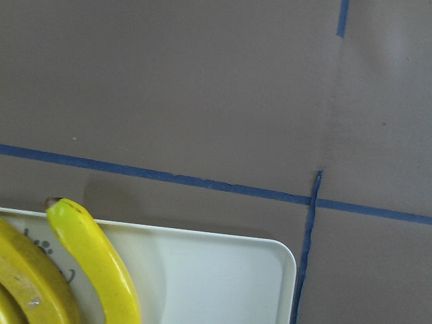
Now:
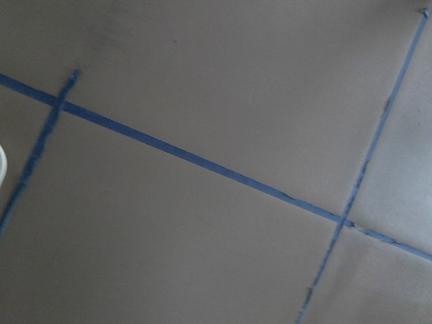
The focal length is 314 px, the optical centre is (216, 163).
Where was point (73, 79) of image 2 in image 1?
[319, 179]
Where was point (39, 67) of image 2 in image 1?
[294, 177]
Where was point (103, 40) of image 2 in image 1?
[333, 141]
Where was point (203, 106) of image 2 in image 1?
[418, 170]
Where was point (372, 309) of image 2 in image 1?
out of view
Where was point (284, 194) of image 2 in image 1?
out of view
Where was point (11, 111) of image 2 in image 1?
[283, 218]
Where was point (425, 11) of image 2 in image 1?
out of view
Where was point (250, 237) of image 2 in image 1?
out of view
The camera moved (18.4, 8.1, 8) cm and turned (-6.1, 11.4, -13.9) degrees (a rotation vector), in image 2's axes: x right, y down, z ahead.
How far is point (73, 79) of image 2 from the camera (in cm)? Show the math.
In image 1: (319, 179)
Lens distortion: small
Without the rotation = (319, 179) rotated by (6.1, -11.4, 13.9) degrees = (251, 162)
Shift in x = 251 − 73 = 178 px
Pixels from centre = 251 − 216 = 35 px
Depth = (focal length × move right − pixels from centre × move ahead) / shift = (314 × 18.4 − 35 × 8) / 178 = (5777.6 − 280) / 178 = 5497.6 / 178 = 30.9 cm
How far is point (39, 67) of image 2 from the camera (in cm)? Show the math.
In image 1: (294, 177)
Lens distortion: small
Without the rotation = (294, 177) rotated by (6.1, -11.4, 13.9) degrees = (229, 154)
Shift in x = 229 − 39 = 190 px
Pixels from centre = 229 − 216 = 13 px
Depth = (focal length × move right − pixels from centre × move ahead) / shift = (314 × 18.4 − 13 × 8) / 190 = (5777.6 − 104) / 190 = 5673.6 / 190 = 29.9 cm
